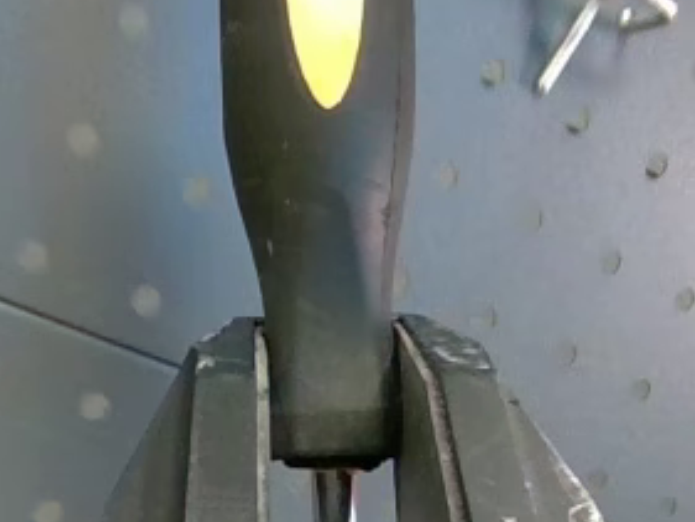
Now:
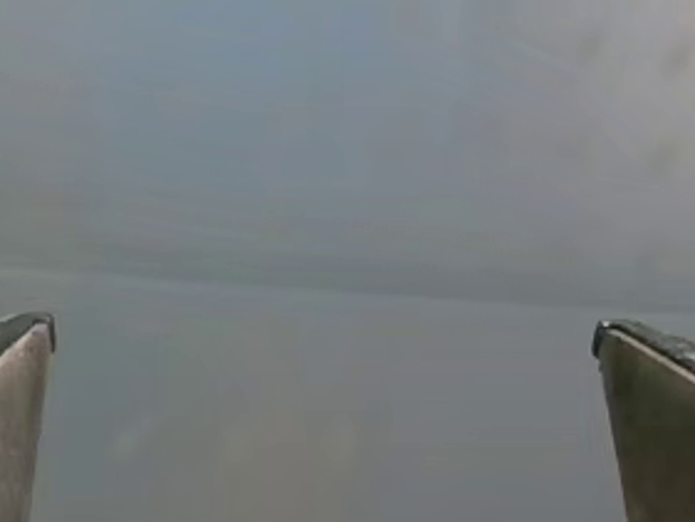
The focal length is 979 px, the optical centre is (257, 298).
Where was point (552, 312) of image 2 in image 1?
hidden
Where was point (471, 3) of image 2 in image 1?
[522, 187]
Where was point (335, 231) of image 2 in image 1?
hidden
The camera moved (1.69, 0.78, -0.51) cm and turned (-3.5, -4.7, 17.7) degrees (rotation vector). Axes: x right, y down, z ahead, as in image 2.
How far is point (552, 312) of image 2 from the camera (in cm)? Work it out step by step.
Same point in image 1: hidden, so can't triangulate
Depth by eye ≈ 23.6 cm
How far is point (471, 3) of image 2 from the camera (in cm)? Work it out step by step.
Same point in image 1: (522, 187)
Lens distortion: small
With the camera's turn undone = (522, 187) rotated by (3.5, 4.7, -17.7) degrees = (555, 32)
Disparity in x = 555 − 471 = 84 px
Pixels from centre = 555 − 257 = 298 px
Depth = (focal length × move right − pixels from centre × move ahead) ÷ disparity = (979 × 1.69 − 298 × (-0.51)) ÷ 84 = (1654.51 − (-151.98)) ÷ 84 = 1806.49 ÷ 84 = 21.5 cm
